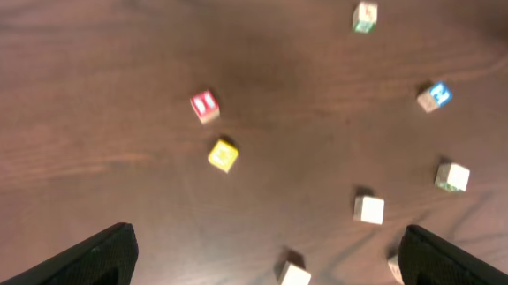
Input: Would moving the gripper to the right take it away from the red-topped cube @ column 203, row 101?
Output: yes
Input: Which direction, right or left, takes the gripper closer to the yellow cube @ column 223, row 155?
Output: left
Input: To reach the red-topped cube @ column 203, row 101, which vertical direction in the picture must the yellow cube @ column 223, row 155 travel?
Output: up
Input: In the direction the gripper is pointing, would moving 5 inches leave the fingertips short of the red-topped cube @ column 203, row 101?
Output: yes
